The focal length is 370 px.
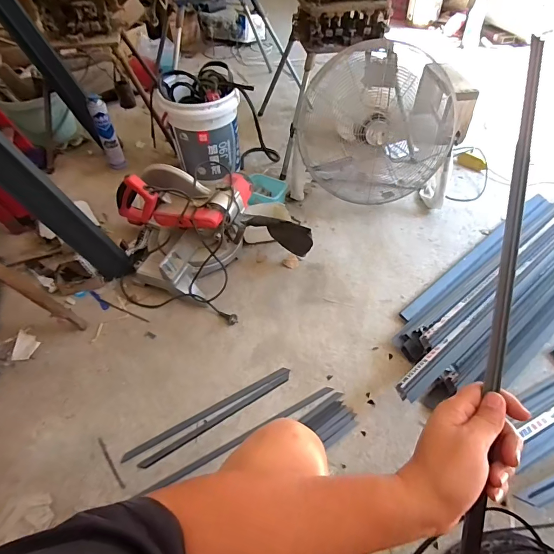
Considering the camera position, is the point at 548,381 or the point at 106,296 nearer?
the point at 548,381

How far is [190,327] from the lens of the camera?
114.3 cm

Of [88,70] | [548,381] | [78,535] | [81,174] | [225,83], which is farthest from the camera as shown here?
[88,70]

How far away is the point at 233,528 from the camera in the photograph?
338 mm

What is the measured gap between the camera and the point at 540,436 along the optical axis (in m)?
0.911

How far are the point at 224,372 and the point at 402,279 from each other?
66.3cm

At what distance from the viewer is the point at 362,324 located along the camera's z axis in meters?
1.134

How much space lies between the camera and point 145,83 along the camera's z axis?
1.816 m

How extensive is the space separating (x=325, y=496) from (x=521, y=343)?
979 mm

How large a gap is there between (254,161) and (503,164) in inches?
44.74

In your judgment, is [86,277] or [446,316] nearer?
[446,316]

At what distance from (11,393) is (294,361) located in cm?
78.9

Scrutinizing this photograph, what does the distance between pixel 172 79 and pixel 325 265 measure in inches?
39.28

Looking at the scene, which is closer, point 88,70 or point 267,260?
point 267,260

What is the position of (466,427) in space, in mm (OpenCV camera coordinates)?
(176, 139, 335)

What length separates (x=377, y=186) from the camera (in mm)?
1470

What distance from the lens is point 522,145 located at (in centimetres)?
40.6

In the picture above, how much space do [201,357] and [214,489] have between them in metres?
0.733

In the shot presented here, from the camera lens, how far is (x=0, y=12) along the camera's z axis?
1.270m

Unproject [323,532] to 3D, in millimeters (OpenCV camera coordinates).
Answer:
(43, 230, 334)

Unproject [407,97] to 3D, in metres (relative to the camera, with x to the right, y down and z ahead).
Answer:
(0.712, -0.983, 1.947)

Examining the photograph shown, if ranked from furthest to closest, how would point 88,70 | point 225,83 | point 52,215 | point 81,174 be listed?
point 88,70
point 81,174
point 225,83
point 52,215

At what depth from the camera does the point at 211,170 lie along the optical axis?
1503mm
